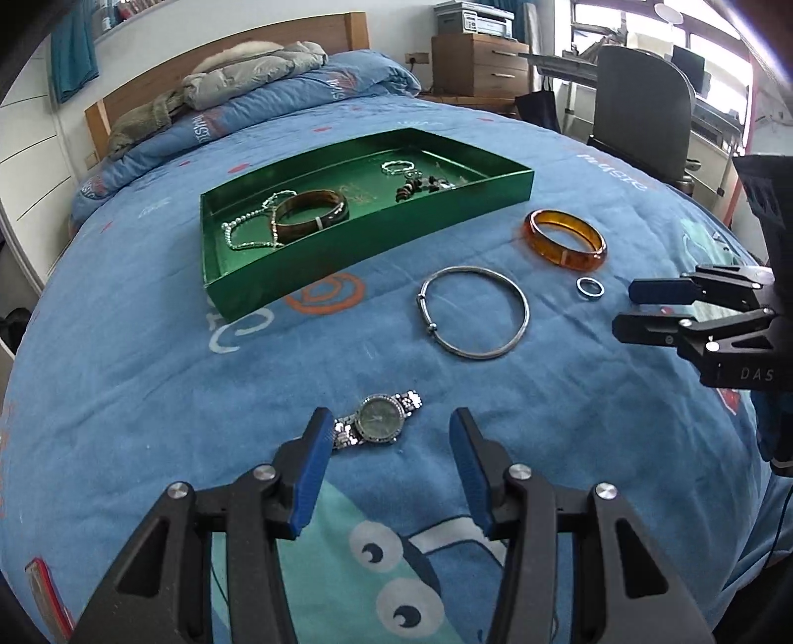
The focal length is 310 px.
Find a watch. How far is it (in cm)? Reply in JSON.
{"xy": [379, 422], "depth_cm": 13.9}
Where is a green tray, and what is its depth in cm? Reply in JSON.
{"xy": [372, 243], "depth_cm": 20.6}
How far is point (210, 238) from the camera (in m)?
0.236
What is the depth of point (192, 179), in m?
0.465
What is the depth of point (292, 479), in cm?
7.4
